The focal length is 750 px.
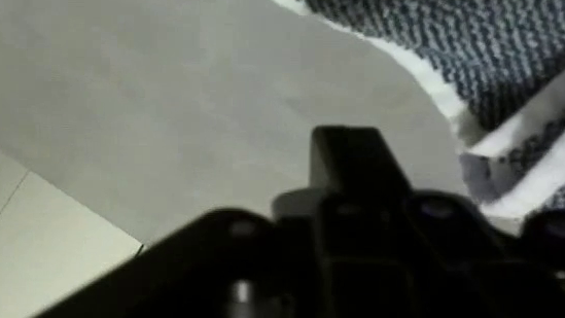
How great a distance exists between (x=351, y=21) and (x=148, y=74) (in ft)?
0.699

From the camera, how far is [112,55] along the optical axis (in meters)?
0.382

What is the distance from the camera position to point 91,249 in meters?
1.960

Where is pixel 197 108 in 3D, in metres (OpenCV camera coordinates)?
(-0.045, -0.027, 0.393)

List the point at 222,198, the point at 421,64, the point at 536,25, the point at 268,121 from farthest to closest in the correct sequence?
the point at 222,198, the point at 268,121, the point at 421,64, the point at 536,25

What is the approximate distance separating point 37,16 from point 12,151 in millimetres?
301

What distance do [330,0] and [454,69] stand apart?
38mm

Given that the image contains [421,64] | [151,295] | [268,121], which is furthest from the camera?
[268,121]

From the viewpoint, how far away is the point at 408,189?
14.1 centimetres

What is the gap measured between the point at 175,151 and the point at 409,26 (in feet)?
0.966

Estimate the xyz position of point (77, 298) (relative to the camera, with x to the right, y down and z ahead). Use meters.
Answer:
(-0.028, 0.019, 0.103)

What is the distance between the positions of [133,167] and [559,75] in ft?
1.283

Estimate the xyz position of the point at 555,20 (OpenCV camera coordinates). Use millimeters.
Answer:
(61, -32, 175)

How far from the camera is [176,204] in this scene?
565mm

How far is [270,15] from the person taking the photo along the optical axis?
0.939 ft

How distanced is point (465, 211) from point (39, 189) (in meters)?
1.930

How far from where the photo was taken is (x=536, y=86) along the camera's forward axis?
0.190 metres

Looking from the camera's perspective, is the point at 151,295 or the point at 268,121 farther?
the point at 268,121

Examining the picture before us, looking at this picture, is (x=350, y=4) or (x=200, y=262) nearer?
(x=200, y=262)

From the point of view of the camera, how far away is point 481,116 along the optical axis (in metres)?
0.208

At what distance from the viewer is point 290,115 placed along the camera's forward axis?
352 millimetres

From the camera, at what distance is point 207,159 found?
45.3 centimetres

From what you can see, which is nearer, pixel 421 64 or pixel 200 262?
pixel 200 262
